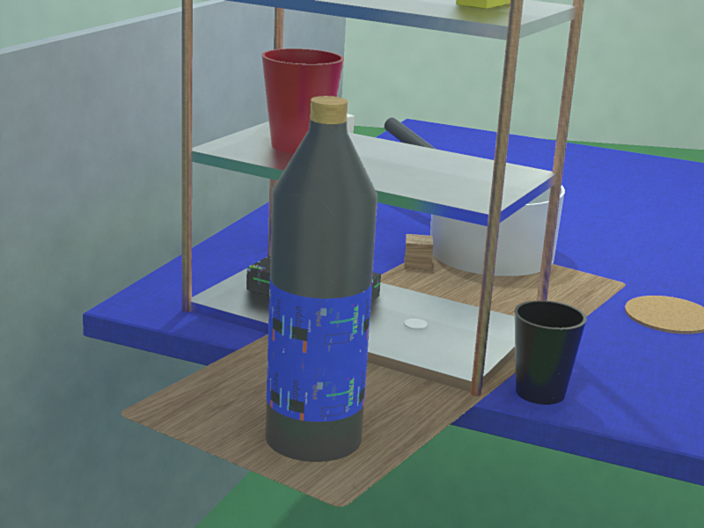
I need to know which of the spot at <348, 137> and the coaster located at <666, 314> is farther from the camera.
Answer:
The coaster located at <666, 314>
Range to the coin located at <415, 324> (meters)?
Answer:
1.25 m
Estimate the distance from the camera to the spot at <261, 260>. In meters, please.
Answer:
1.33 m
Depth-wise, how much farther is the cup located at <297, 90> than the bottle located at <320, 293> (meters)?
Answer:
0.25 m
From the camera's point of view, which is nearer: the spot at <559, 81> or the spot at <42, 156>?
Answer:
The spot at <42, 156>
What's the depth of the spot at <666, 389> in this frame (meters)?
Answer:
1.16 m
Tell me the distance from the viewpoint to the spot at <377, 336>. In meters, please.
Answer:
1.22 m
